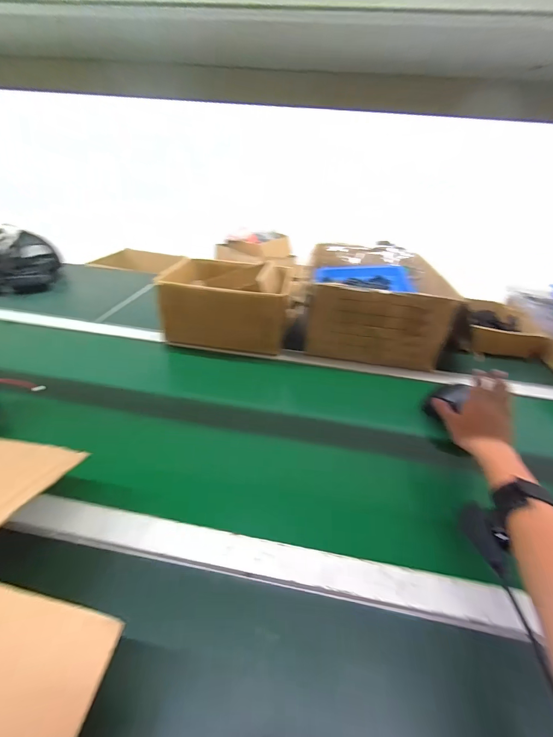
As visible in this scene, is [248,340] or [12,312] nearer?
[248,340]

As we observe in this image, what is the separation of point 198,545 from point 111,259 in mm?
2606

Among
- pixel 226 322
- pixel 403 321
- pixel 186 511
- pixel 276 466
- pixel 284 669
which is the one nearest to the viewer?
pixel 284 669

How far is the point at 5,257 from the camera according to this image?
3.447 ft

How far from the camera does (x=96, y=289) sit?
3.678 ft

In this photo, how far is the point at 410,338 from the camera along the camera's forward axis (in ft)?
2.252

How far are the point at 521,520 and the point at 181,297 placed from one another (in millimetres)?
665

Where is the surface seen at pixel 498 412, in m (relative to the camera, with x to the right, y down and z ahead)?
(0.318, 0.063, 0.456)

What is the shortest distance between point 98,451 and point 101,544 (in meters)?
0.378

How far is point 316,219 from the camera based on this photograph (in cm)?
251.3

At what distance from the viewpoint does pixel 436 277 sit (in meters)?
0.750

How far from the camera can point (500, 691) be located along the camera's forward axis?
0.302 m

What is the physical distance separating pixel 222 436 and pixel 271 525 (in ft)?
0.872

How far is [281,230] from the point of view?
255.0 cm

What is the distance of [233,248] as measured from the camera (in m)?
1.981

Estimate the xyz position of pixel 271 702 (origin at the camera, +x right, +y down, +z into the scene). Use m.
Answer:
(-0.006, 0.407, 0.386)

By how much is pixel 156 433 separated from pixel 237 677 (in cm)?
52.4

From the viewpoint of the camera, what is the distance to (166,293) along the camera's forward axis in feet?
2.249

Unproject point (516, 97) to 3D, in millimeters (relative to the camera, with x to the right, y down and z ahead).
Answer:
(486, -551, 644)

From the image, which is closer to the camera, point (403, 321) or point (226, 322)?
point (403, 321)

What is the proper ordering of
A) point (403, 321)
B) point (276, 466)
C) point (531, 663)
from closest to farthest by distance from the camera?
point (531, 663)
point (403, 321)
point (276, 466)

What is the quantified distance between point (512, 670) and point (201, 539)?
335mm

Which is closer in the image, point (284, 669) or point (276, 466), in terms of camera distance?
point (284, 669)
